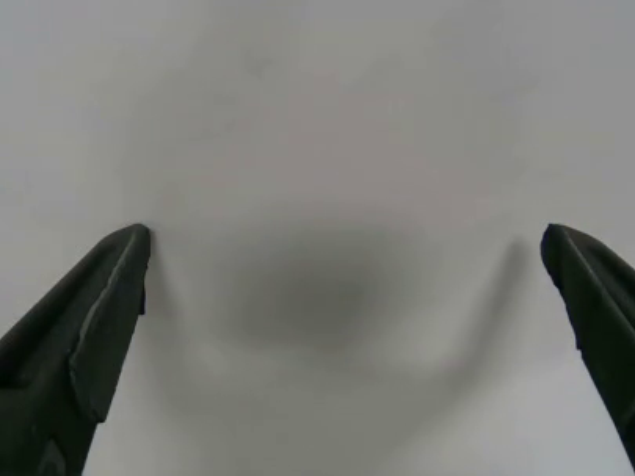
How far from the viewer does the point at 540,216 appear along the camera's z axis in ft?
0.544

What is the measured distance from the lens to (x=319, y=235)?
158 mm

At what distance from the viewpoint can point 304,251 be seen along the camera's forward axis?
0.159 metres

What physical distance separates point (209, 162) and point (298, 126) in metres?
0.028

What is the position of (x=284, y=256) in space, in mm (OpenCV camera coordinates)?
(-10, 6, 160)

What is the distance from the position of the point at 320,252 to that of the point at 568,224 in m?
0.083

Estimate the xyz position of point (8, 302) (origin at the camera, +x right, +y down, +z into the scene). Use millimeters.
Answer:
(-110, 23, 181)

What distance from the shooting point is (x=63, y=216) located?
157 millimetres

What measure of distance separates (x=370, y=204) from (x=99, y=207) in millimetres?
82

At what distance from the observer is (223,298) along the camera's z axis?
0.161m

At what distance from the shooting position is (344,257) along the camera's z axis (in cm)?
16.0

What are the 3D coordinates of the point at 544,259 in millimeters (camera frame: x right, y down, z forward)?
(69, 7, 157)

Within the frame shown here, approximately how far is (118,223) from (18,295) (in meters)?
0.054

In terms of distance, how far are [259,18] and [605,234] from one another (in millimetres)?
136

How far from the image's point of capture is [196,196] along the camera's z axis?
5.98 inches

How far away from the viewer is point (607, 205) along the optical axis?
16.6 cm

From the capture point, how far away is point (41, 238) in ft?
0.537

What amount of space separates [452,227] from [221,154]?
75 mm
